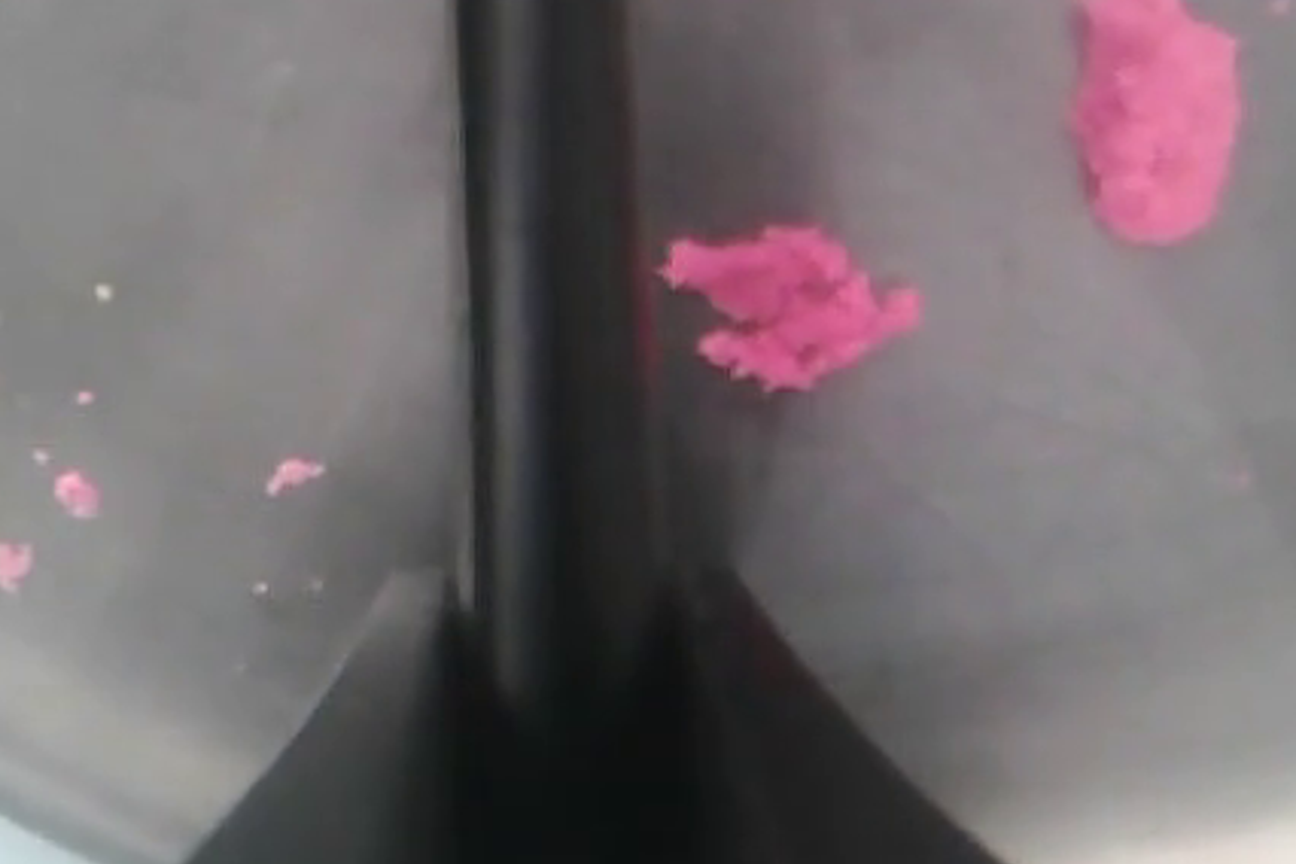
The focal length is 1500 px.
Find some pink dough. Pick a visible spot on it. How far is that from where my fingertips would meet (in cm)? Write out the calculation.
Where the fingertips would meet: at (557, 792), depth ≈ 12.0 cm
Pink dough: at (1160, 108), depth ≈ 12.0 cm
Forward = object depth - fingertip depth = 12.0 - 12.0 = 0.0 cm
Right of the fingertips ≈ 4.8 cm
Down from the fingertips ≈ -5.5 cm
Distance = sqrt(forward^2 + right^2 + down^2) = sqrt(0.0^2 + 4.8^2 + (-5.5)^2) = 7.3 cm
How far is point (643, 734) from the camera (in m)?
0.094
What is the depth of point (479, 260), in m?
0.110
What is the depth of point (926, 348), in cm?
12.4
